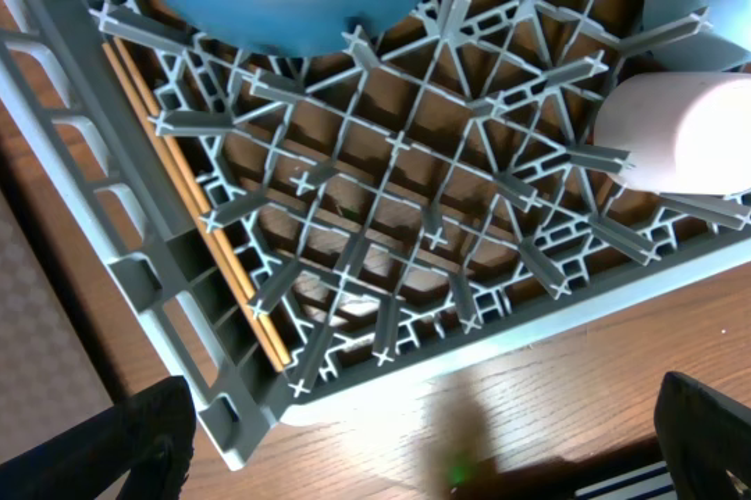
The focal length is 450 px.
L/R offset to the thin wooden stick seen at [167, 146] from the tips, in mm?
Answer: For the thin wooden stick seen at [167, 146]: 169 millimetres left.
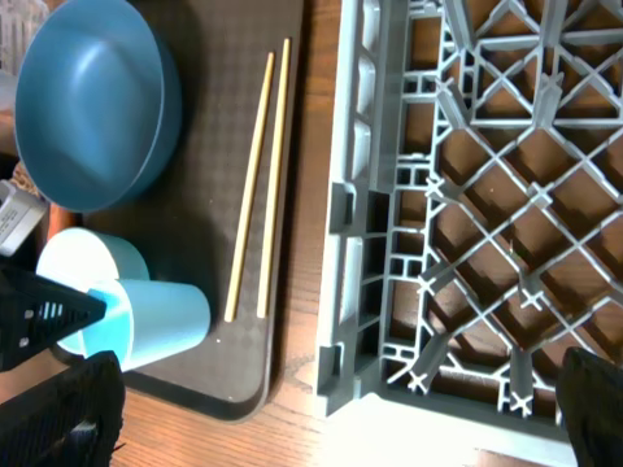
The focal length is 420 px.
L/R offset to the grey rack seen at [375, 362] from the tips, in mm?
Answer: For the grey rack seen at [375, 362]: 23 millimetres right.
